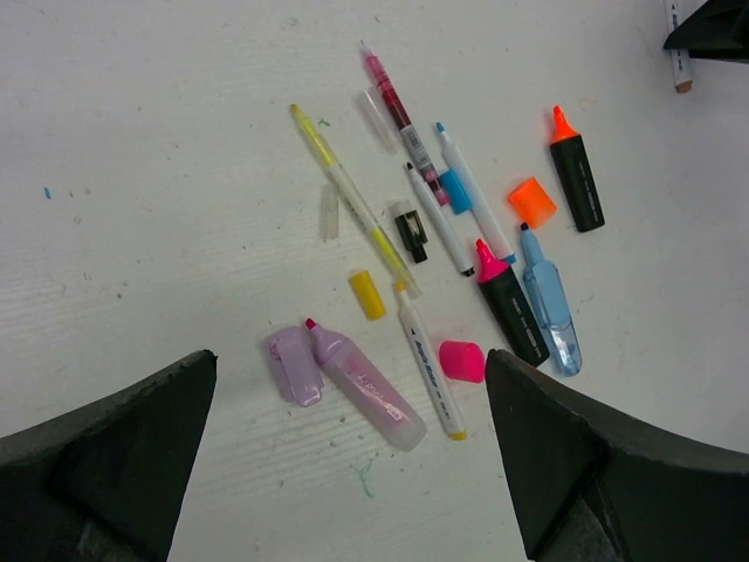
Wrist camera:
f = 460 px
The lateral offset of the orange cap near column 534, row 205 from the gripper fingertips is 4.8 inches right.
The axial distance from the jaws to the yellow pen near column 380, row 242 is 5.3 inches.
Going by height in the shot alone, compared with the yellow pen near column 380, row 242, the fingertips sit lower.
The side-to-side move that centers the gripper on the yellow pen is 0.3 inches right.
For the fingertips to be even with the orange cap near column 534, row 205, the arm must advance 7.3 inches.
